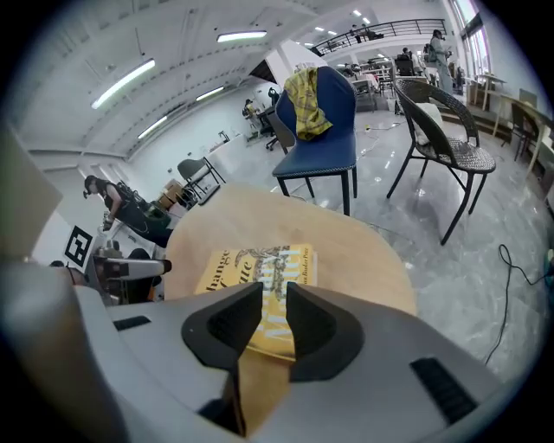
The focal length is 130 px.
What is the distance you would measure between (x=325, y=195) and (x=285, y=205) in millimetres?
743

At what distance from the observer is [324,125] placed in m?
0.596

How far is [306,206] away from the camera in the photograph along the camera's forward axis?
30.4cm

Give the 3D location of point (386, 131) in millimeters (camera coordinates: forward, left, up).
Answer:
(1280, -1499, 1212)

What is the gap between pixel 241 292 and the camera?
0.079 m

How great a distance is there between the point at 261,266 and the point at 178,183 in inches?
195.15

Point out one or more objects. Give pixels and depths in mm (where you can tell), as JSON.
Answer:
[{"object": "wicker chair", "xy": [441, 122]}, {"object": "book", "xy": [260, 269], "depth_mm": 208}, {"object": "blue chair", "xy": [342, 106], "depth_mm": 495}]

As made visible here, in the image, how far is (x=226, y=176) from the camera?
2607 millimetres

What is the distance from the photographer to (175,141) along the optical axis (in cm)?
368.9

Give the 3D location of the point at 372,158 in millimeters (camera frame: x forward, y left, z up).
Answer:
(1036, -921, 593)

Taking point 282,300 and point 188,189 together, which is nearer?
point 282,300

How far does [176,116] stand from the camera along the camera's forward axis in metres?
3.302

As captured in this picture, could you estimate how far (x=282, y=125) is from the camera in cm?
150.6

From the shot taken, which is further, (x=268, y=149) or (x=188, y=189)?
(x=268, y=149)

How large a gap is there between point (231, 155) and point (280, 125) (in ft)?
4.861

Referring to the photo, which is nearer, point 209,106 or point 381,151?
point 381,151

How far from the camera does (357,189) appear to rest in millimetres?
875

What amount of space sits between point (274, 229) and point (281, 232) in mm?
21
